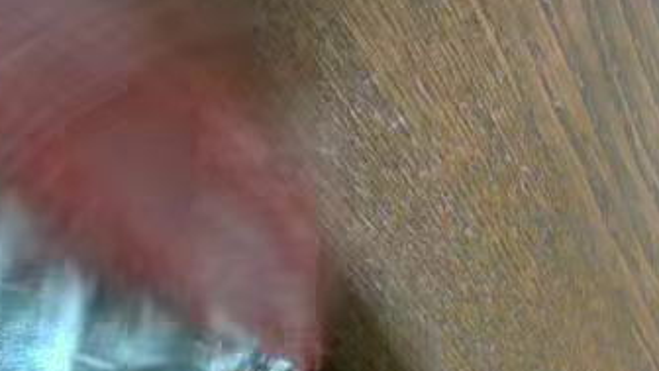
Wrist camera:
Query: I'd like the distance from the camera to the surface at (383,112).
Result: Approximately 5.0 inches.
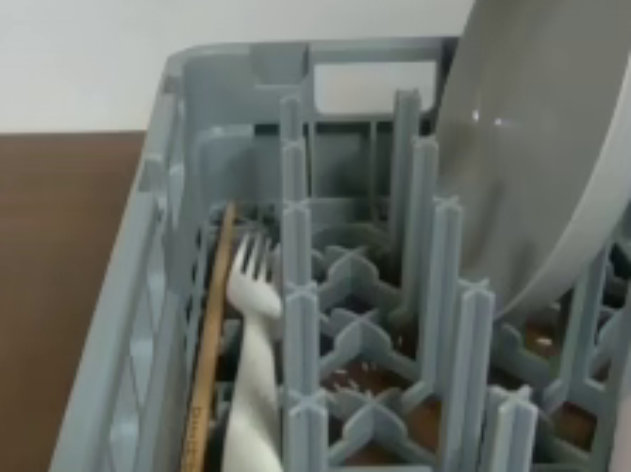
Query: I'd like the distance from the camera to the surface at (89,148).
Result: Approximately 24.8 inches.
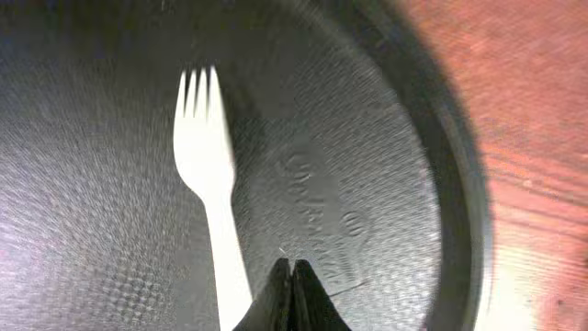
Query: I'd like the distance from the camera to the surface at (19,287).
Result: Approximately 5.7 inches.
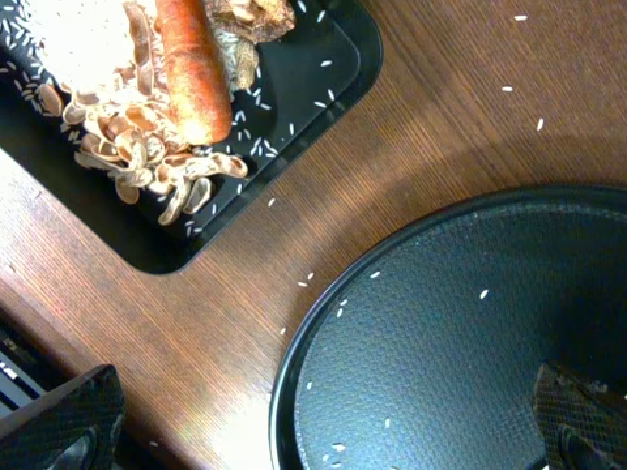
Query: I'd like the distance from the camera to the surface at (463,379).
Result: Approximately 11.6 inches.
